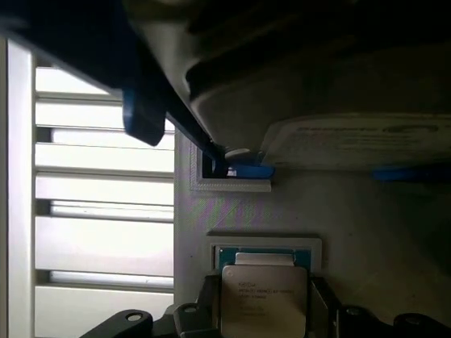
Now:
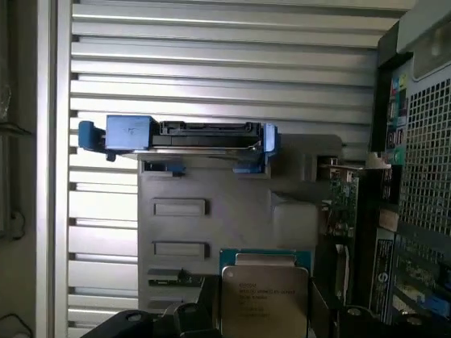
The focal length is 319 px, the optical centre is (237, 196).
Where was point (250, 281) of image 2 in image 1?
moved
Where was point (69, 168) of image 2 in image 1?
[36, 170]
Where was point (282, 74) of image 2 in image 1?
out of view
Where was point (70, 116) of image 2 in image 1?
[37, 66]
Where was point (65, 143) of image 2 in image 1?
[27, 121]
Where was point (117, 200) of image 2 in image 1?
[132, 235]
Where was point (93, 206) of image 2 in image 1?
[83, 246]
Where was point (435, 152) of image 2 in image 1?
out of view
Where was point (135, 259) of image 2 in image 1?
out of view
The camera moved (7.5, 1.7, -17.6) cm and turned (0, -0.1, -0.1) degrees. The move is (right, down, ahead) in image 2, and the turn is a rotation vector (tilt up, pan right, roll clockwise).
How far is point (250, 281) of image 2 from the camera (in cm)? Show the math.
Match in image 1: it moved, so can't triangulate
Depth by eye ≈ 14.0 cm
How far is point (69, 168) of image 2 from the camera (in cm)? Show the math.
Match in image 1: (36, 170)
Lens distortion: small
Corrected for the turn = (36, 170) rotated by (0, 0.1, 0.1) degrees = (37, 170)
Shift in x = 37 - 69 = -32 px
Pixels from centre = 37 - 237 = -200 px
Depth = (focal length × move right - pixels from centre × move ahead) / shift = (319 × 7.5 - (-200) × (-17.6)) / (-32) = (2392.5 - 3520) / (-32) = -1127.5 / (-32) = 35.2 cm
